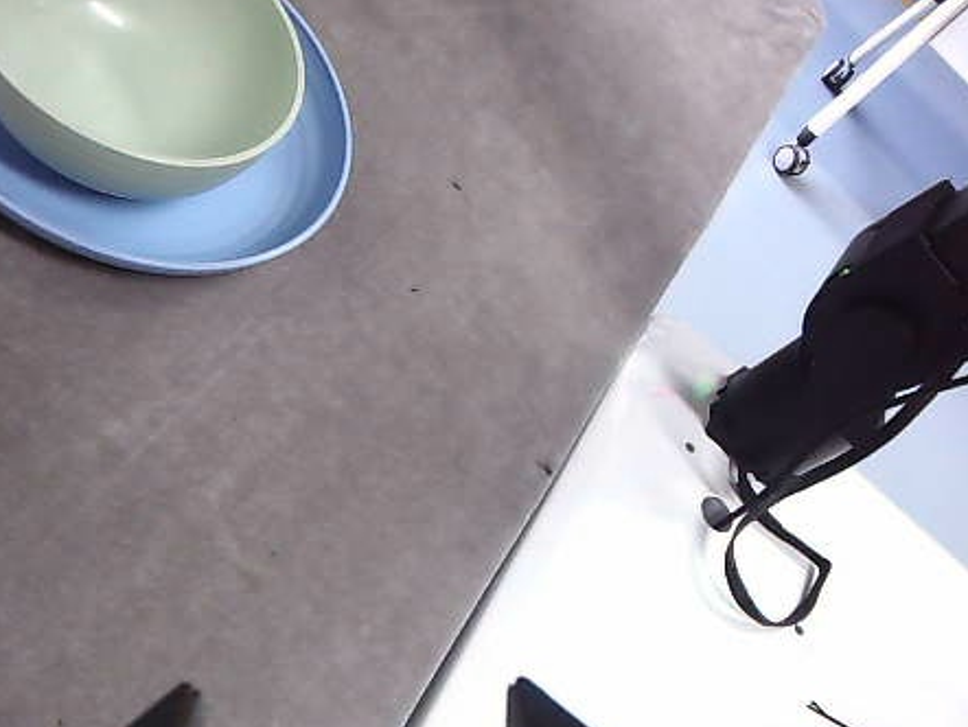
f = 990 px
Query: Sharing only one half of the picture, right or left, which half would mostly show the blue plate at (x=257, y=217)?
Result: left
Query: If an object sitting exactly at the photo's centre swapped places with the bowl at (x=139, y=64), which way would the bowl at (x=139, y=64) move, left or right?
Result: right
